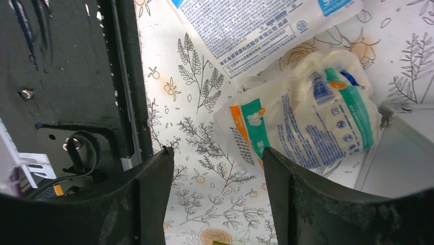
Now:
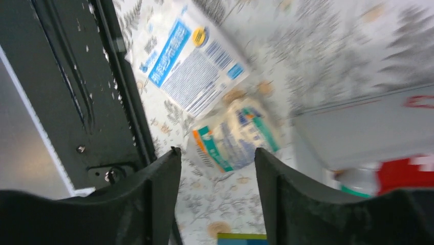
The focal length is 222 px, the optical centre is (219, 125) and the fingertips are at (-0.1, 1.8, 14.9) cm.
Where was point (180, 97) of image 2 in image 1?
[215, 35]
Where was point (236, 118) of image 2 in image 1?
[309, 86]
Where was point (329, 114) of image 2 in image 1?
out of view
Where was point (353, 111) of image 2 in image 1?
out of view
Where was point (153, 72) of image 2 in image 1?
out of view
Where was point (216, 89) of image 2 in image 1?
[288, 30]
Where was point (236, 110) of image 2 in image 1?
[312, 72]
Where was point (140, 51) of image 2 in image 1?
out of view
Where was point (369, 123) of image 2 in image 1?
out of view
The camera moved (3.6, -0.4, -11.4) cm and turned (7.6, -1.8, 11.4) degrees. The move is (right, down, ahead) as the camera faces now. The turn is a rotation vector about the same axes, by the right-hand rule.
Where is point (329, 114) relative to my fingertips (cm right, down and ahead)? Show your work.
Match in image 1: out of view, so can't triangulate
Estimated depth: about 24.1 cm
Right of the camera: about 12.1 cm
Down from the camera: about -1.2 cm
From the fingertips = (right, down, depth) - fingertips = (12.1, -1.2, 24.1) - (-0.1, 1.8, 14.9) = (12.2, -3.0, 9.2) cm
Between the fingers? no
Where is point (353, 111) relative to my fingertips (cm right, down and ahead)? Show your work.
Match in image 1: out of view, so can't triangulate
Estimated depth: about 23.4 cm
Right of the camera: about 14.3 cm
Down from the camera: about -1.5 cm
From the fingertips = (right, down, depth) - fingertips = (14.3, -1.5, 23.4) - (-0.1, 1.8, 14.9) = (14.4, -3.3, 8.5) cm
Between the fingers? no
